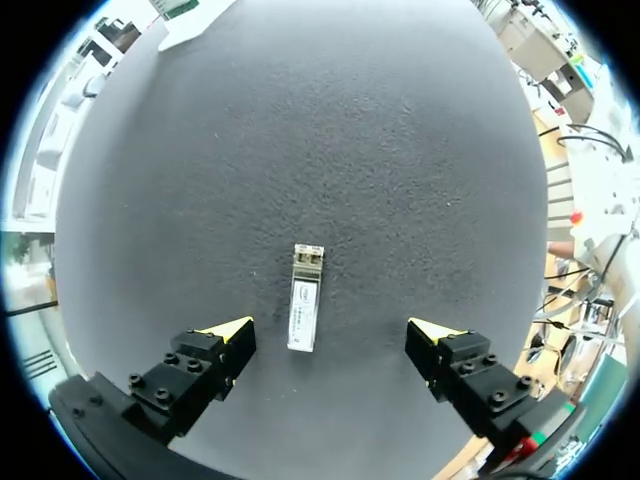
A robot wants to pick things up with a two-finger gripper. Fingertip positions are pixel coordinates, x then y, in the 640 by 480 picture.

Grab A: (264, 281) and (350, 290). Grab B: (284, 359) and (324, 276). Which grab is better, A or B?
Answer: A

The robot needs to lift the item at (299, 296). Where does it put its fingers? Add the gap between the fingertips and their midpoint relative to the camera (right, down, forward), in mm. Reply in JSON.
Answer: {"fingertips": [[247, 282], [365, 317]], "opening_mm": 64, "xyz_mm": [-12, 28, 102]}

